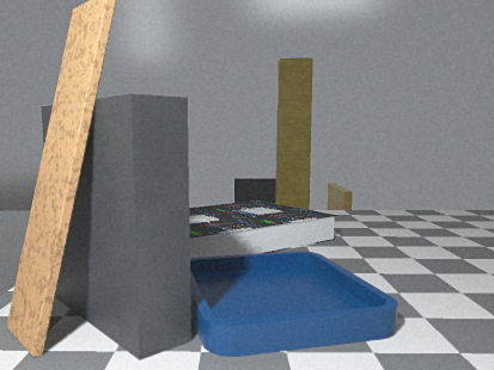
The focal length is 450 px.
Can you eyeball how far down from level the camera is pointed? Around 6 degrees
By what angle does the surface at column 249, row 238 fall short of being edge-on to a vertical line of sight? Around 0 degrees
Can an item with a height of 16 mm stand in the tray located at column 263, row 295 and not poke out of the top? No
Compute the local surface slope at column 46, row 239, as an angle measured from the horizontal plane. Around 75 degrees
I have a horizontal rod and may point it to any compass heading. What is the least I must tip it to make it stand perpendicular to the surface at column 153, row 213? Around 0 degrees
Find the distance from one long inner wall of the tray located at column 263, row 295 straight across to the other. Around 105 mm
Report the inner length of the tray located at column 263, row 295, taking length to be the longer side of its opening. Around 122 mm
